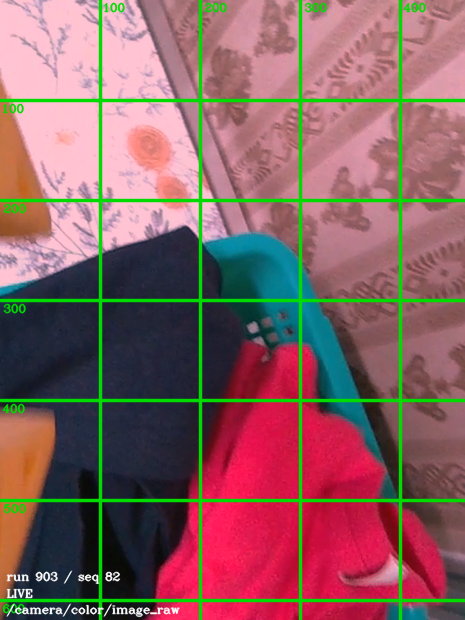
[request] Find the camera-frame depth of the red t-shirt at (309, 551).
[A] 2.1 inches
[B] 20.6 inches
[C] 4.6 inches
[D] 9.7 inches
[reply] [D] 9.7 inches
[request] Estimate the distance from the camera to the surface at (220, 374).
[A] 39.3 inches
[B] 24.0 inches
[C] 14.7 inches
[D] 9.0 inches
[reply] [D] 9.0 inches
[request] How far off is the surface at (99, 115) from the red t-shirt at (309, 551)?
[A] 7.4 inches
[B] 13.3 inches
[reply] [B] 13.3 inches
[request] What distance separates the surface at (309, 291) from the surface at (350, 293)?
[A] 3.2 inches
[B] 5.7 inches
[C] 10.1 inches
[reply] [A] 3.2 inches
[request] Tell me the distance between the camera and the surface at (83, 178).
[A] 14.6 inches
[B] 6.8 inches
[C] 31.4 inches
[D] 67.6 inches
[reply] [A] 14.6 inches
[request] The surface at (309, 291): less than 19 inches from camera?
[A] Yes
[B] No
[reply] [A] Yes
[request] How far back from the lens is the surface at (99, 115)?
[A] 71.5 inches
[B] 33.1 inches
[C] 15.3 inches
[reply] [C] 15.3 inches
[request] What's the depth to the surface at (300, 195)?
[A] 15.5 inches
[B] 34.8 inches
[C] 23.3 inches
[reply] [A] 15.5 inches
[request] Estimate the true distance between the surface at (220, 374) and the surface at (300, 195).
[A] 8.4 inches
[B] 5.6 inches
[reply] [A] 8.4 inches
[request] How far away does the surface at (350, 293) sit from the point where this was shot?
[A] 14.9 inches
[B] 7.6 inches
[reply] [A] 14.9 inches
